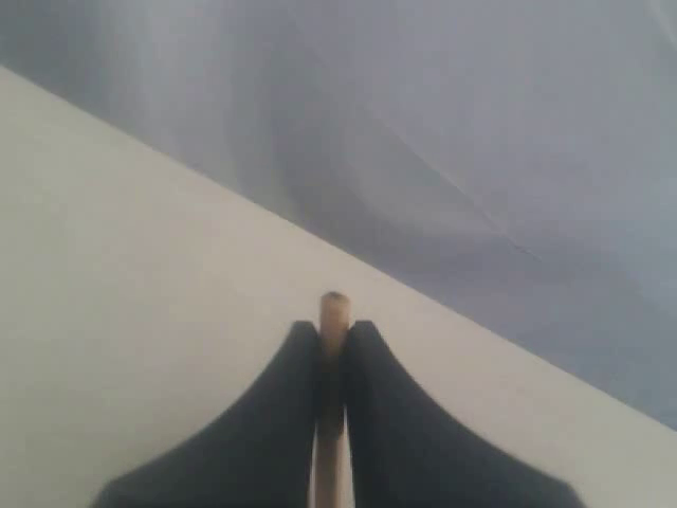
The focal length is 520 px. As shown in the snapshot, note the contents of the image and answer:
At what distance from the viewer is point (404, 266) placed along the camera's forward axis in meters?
0.79

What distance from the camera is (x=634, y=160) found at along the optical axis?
583mm

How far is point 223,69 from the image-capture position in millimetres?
576

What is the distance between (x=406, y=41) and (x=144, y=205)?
1.119ft

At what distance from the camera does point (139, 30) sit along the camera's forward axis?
534 mm

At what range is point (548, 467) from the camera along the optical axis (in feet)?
1.26

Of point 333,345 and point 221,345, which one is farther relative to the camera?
point 221,345

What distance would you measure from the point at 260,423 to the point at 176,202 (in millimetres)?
253

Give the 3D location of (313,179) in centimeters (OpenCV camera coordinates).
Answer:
(-3.1, -6.9, 69.3)

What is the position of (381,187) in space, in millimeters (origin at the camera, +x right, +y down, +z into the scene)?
(58, -57, 687)

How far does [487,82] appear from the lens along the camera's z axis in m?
0.55

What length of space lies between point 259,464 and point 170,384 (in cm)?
21.0

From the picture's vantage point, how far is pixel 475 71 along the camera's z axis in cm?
53.8

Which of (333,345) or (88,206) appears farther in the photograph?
(88,206)

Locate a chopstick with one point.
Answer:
(333, 309)

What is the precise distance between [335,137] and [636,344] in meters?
0.58

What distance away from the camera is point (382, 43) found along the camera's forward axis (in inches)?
20.93

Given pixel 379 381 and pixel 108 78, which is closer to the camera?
pixel 379 381
